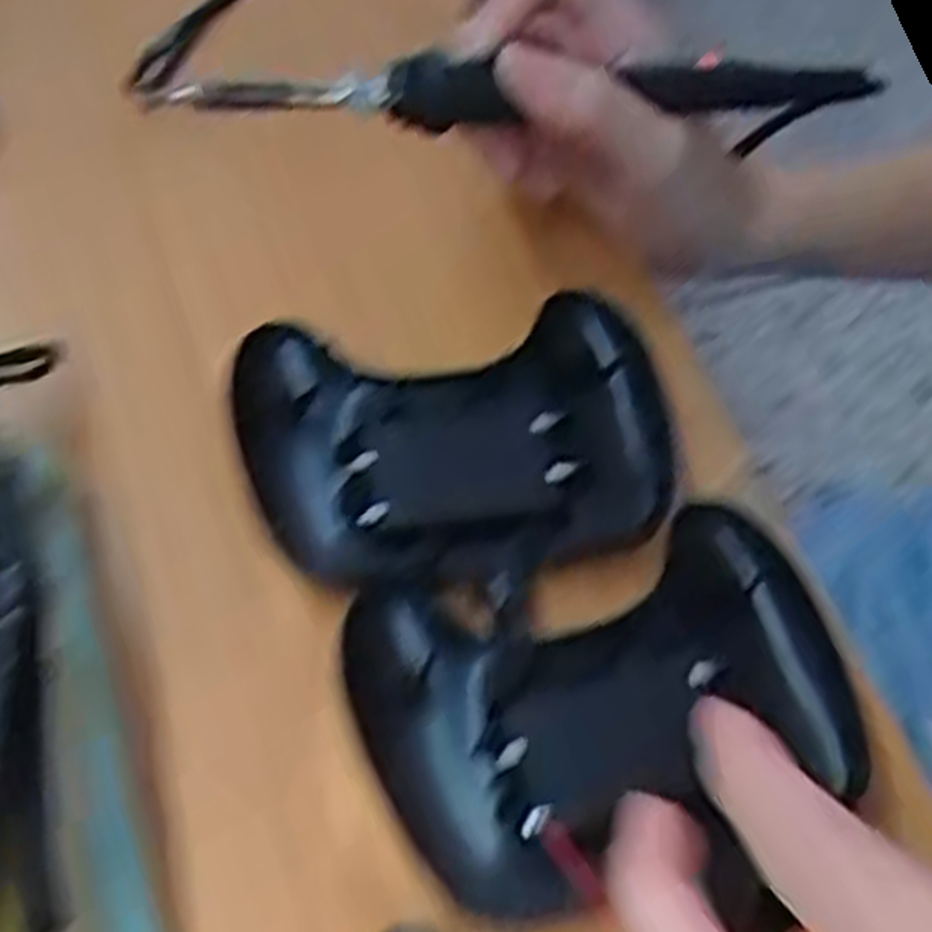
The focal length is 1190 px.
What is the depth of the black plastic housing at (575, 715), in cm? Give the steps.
Edge pixels: (354, 721), (864, 725)
True size parallel to the image plane ≈ 13.0 cm
Size in pixels = sqrt((864 - 354)^2 + (725 - 721)^2) = 510 px
Depth = focal length * true size / size in pixels = 1190 * 13.0 / 510 = 30.3 cm
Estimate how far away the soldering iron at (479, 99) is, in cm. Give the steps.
Edge pixels: (139, 94), (879, 90)
True size parallel to the image plane ≈ 21.7 cm
Size in pixels = sqrt((879 - 139)^2 + (94 - 90)^2) = 740 px
Depth = focal length * true size / size in pixels = 1190 * 21.7 / 740 = 34.9 cm
